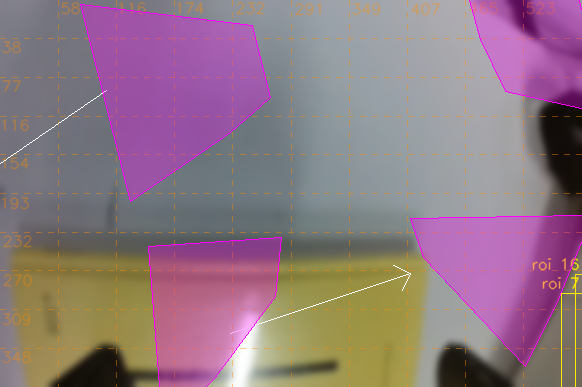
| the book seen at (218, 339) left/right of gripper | left |
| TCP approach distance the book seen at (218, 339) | 0.06 m |
